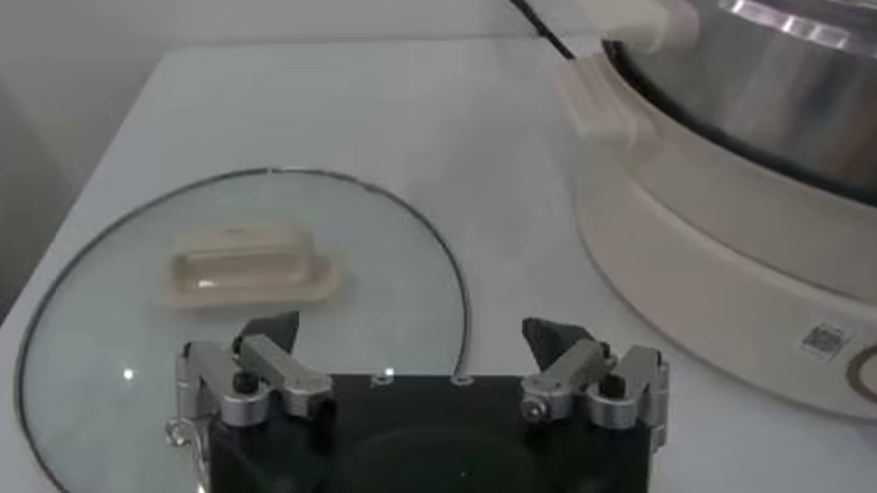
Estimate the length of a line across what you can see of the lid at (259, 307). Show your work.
Actual size ≈ 27.5 cm
Edge pixels: (21, 422), (429, 226)
Apparent size = √((429 - 21)² + (422 - 226)²) = 453 px
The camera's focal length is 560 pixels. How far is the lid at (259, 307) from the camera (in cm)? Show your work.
Distance from the camera = focal length · actual size / apparent size = 560 · 27.5 / 453 = 34.0 cm
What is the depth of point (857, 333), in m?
0.257
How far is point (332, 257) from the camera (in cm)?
39.3
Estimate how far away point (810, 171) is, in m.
0.233
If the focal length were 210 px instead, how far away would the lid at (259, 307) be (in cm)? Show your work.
Distance from the camera = focal length · actual size / apparent size = 210 · 27.5 / 453 = 12.7 cm
